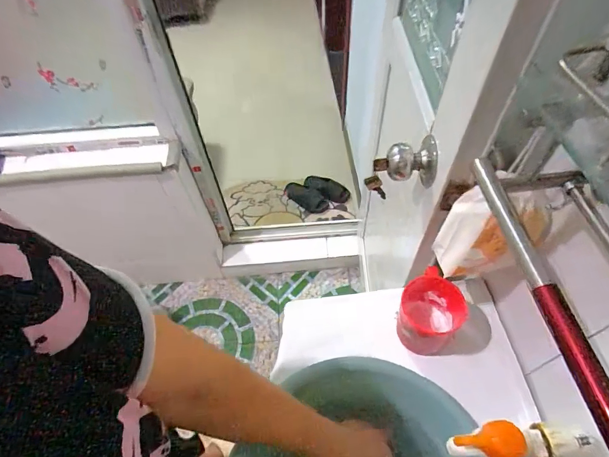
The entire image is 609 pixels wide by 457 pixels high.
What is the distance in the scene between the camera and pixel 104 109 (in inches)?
39.26

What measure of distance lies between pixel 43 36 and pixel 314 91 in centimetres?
82.2

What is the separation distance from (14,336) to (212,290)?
126.7 centimetres

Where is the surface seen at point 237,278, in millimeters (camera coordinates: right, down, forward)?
(-270, 205, 1445)

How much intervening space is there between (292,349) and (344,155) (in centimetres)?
122.7

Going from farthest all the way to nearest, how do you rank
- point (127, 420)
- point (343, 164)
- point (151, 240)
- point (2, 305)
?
point (343, 164)
point (151, 240)
point (127, 420)
point (2, 305)

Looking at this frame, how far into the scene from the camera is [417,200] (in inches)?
52.91

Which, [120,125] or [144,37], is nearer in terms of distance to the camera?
[144,37]

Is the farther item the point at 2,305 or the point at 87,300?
the point at 87,300

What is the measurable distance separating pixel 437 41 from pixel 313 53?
0.452 meters

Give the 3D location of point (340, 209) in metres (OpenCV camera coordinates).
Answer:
(0.179, -0.093, 1.729)

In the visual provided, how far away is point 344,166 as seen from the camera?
1.701 m

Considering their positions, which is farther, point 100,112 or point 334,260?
point 334,260

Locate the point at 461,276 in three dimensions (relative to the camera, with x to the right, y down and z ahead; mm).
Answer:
(215, 66, 479)

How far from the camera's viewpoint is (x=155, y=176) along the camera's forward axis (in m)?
1.011

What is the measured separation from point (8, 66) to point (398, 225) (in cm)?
128.3

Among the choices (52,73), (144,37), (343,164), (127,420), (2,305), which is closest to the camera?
(2,305)

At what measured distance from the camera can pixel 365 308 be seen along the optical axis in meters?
0.590

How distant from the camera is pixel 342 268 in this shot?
1.413 meters

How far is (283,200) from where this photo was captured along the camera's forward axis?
1.780 m

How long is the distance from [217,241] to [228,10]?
30.94 inches

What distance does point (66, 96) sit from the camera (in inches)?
38.07

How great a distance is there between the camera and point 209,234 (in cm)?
136.8
